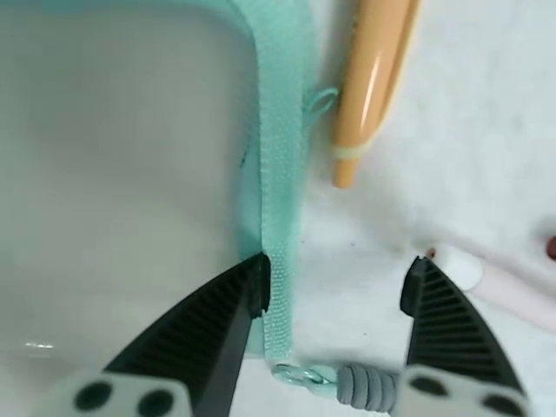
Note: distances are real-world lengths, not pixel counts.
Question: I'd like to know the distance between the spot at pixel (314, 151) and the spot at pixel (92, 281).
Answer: 0.097 meters

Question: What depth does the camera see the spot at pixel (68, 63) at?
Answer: 0.095 meters

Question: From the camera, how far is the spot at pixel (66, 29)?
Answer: 0.090 meters

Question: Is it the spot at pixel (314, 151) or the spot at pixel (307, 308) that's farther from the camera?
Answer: the spot at pixel (307, 308)

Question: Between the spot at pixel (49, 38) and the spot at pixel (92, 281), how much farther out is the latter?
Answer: 0.053 meters

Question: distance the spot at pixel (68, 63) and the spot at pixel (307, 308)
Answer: 0.107 meters

